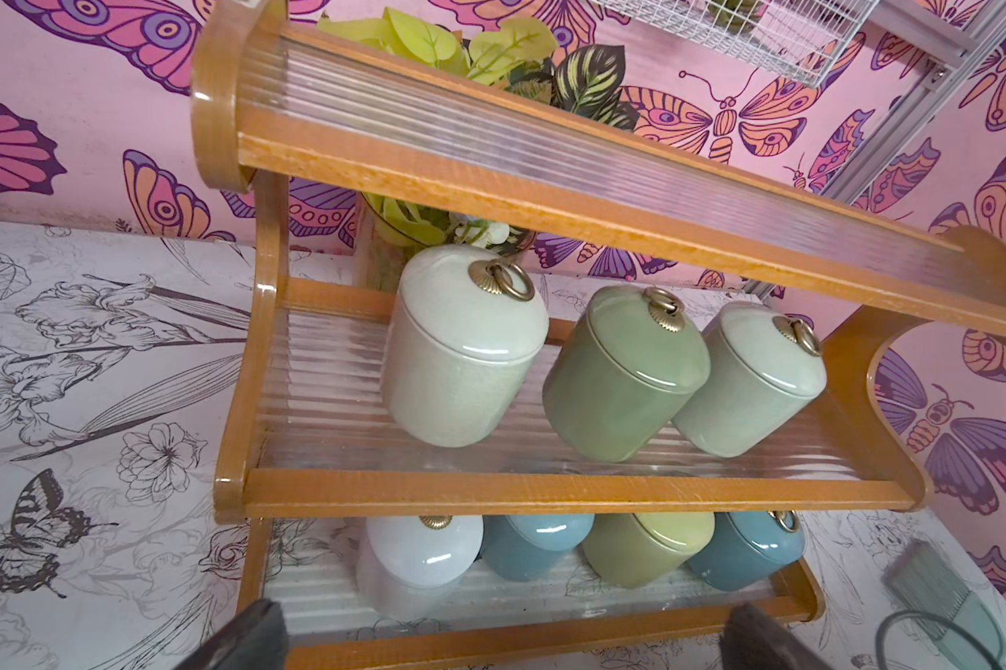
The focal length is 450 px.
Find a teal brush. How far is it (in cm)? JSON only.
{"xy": [925, 582], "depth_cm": 51.0}
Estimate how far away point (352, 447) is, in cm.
23.5
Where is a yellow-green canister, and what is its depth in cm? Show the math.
Location: (633, 545)
Opposite edges: (583, 551), (702, 549)
Apparent size = √((702 - 583)² + (551 - 549)²) = 119 px
Real size ≈ 9.6 cm
Distance from the camera = focal length · real size / apparent size = 450 · 9.6 / 119 = 36.3 cm
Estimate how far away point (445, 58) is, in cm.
32.3
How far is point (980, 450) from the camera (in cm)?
60.9
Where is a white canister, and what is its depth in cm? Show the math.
Location: (768, 377)
Opposite edges: (730, 456), (780, 314)
Apparent size = √((780 - 730)² + (456 - 314)²) = 151 px
Real size ≈ 9.3 cm
Distance from the camera = focal length · real size / apparent size = 450 · 9.3 / 151 = 27.7 cm
